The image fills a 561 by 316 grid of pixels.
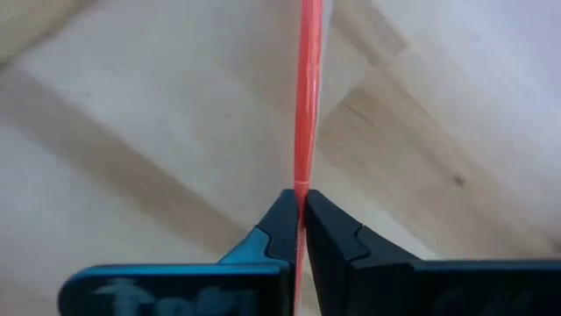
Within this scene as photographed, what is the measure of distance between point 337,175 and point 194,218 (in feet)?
0.21

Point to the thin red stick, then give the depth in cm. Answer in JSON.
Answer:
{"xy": [308, 96], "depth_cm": 11.0}

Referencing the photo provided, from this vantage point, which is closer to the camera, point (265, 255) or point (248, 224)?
point (265, 255)

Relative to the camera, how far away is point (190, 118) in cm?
11.4

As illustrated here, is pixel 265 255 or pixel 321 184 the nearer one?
pixel 265 255

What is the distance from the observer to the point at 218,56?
11.0cm

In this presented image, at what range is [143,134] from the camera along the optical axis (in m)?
0.11

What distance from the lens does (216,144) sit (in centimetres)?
11.7

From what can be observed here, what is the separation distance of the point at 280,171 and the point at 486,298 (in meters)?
0.09

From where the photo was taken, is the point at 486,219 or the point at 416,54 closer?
the point at 416,54

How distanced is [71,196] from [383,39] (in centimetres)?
14.2

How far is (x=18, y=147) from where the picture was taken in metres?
0.11

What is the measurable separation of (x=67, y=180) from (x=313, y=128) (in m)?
0.10

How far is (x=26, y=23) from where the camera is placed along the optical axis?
0.10 m

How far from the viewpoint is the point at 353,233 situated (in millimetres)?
71

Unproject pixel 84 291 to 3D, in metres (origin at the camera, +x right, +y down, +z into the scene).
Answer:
(-0.023, 0.016, 0.033)

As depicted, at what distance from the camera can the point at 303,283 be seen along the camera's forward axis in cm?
13.6

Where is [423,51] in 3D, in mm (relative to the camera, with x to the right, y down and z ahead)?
(61, -44, 119)
